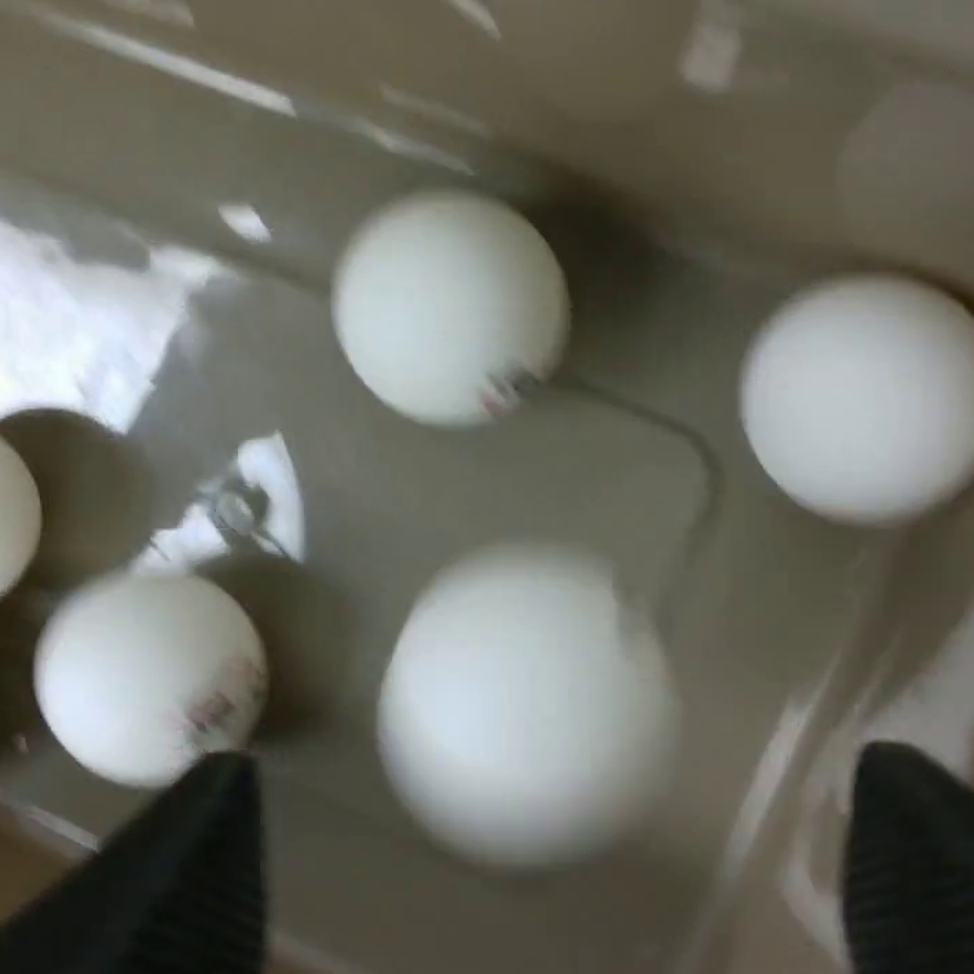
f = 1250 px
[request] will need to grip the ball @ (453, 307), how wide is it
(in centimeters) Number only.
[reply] 3.9
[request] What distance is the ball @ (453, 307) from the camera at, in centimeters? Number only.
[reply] 20.1
